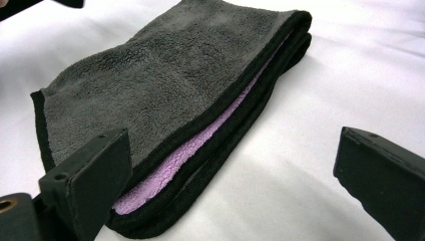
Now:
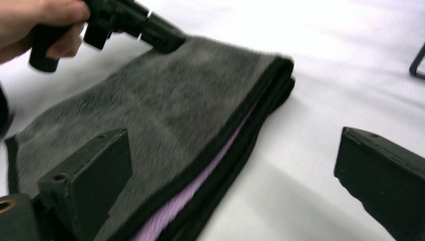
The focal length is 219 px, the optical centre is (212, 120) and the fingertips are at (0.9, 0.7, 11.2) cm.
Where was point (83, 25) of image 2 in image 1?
out of view
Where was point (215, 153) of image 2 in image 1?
[233, 99]
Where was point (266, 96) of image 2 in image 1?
[283, 49]
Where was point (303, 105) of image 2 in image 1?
[318, 62]
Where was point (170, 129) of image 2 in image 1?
[189, 80]
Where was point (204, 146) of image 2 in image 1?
[223, 92]
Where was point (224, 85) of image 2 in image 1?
[242, 41]
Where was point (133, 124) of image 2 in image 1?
[153, 78]
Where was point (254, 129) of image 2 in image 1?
[271, 78]
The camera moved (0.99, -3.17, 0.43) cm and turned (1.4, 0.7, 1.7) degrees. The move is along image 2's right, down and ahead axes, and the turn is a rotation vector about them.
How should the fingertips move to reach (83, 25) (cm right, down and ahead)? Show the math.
In image 1: out of view, so can't triangulate
Depth by eye ~ 19.9 cm
Right of the camera = (x - centre x) * depth / focal length = (83 - 212) * 19.9 / 219 = -11.7 cm
Down from the camera = (y - centre y) * depth / focal length = (25 - 120) * 19.9 / 219 = -8.6 cm
Offset = (right, down, depth) - fingertips = (-11.7, -8.6, 19.9) - (0.9, 0.7, 11.2) = (-12.6, -9.3, 8.7) cm
Between the fingers? no
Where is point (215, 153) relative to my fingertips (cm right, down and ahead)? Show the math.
In image 1: (233, 99)
Lens distortion: small
Without the rotation = (233, 99) rotated by (-1.4, -0.7, -1.7) degrees = (230, 104)
Shift in y = 104 - 153 = -49 px
Pixels from centre = 104 - 120 = -16 px
Depth = (focal length * move down - pixels from centre * move ahead) / shift = (219 * (-3.17) - (-16) * 0.43) / (-49) = (-694.23 - (-6.88)) / (-49) = -687.35 / (-49) = 14.0 cm
Right of the camera = (x - centre x) * depth / focal length = (215 - 212) * 14.0 / 219 = 0.2 cm
Down from the camera = (y - centre y) * depth / focal length = (153 - 120) * 14.0 / 219 = 2.1 cm
Offset = (right, down, depth) - fingertips = (0.2, 2.1, 14.0) - (0.9, 0.7, 11.2) = (-0.7, 1.4, 2.8) cm
Between the fingers? no
